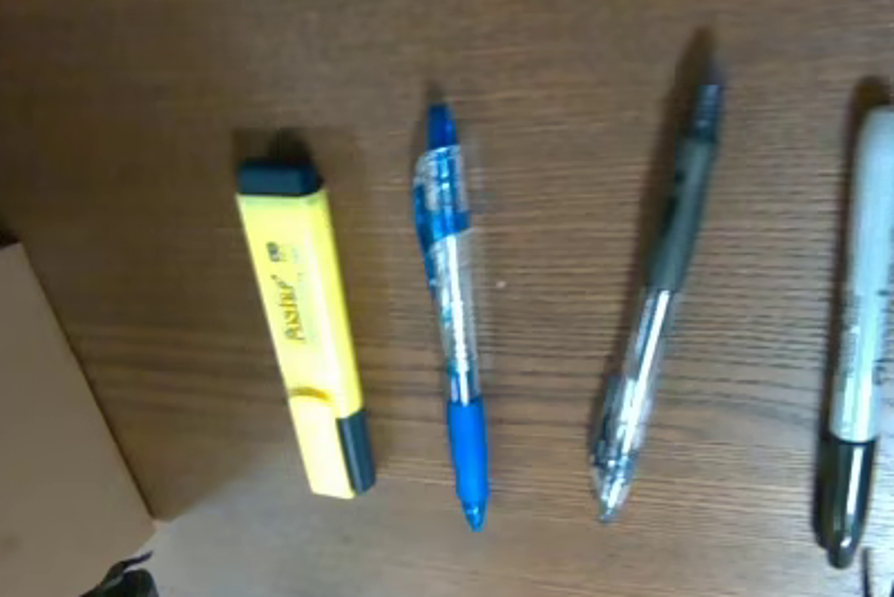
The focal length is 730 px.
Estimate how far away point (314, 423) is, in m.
0.240
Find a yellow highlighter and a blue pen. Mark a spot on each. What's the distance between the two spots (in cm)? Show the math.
Yellow highlighter: at (280, 184), depth ≈ 20.4 cm
Blue pen: at (439, 191), depth ≈ 19.6 cm
Offset across the image ≈ 4.6 cm
Depth offset = 20.4 - 19.6 = 0.8 cm
Distance = √(offset across the image² + depth offset²) = √(4.6² + 0.8²) = 4.7 cm
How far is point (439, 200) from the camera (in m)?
0.197
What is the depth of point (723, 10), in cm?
16.5
